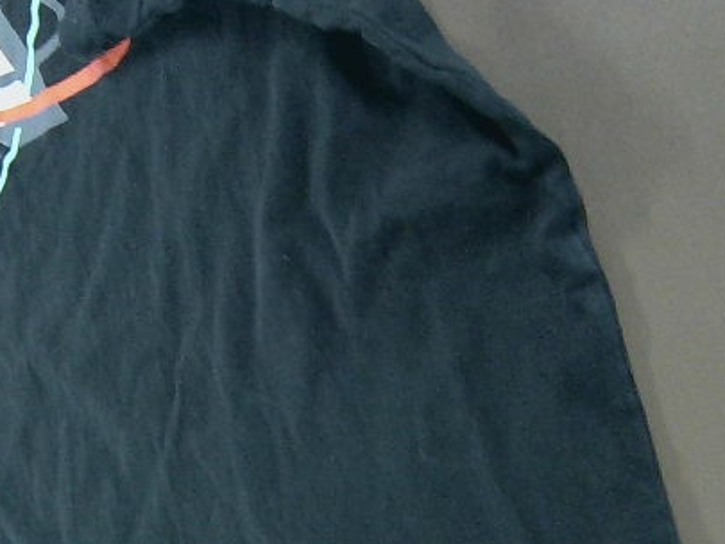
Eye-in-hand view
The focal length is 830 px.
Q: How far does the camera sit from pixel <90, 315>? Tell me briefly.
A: The z-distance from the camera to pixel <90, 315> is 350 millimetres.
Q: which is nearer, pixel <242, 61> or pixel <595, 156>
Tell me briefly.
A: Of pixel <595, 156> and pixel <242, 61>, the one nearer the lens is pixel <595, 156>.
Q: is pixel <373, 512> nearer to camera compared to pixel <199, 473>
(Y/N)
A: Y.
